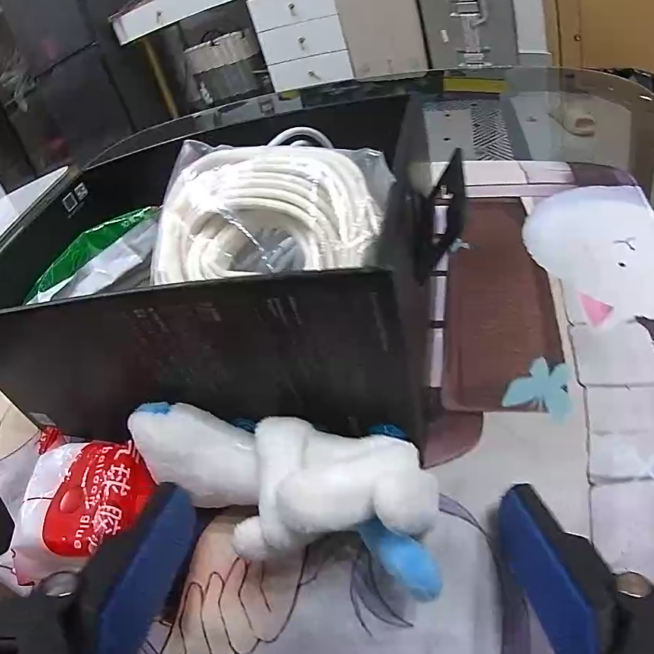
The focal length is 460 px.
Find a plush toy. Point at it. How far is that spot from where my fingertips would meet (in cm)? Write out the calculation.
Where the fingertips would meet: pixel (348, 498), depth ≈ 12.9 cm
Plush toy: pixel (312, 483), depth ≈ 10.1 cm
Forward = object depth − fingertip depth = 10.1 − 12.9 = -2.8 cm
Right of the fingertips ≈ -0.8 cm
Down from the fingertips ≈ -1.1 cm
Distance = √(forward² + right² + down²) = √((-2.8)² + (-0.8)² + (-1.1)²) = 3.1 cm
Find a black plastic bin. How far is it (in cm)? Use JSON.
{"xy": [324, 347], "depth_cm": 10.2}
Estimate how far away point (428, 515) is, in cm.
9.9
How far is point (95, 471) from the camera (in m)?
0.132
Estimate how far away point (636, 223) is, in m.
0.195
